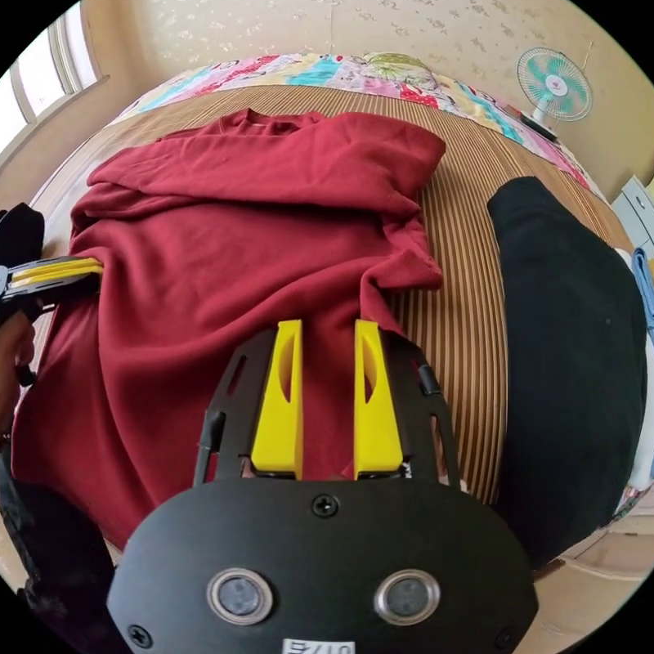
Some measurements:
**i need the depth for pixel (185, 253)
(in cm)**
19.2 centimetres

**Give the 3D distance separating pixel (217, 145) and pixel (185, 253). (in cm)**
18.5 centimetres

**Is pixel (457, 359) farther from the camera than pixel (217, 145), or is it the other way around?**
Pixel (217, 145)

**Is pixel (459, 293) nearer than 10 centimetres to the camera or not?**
No

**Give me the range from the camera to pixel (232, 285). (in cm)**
18.3 centimetres

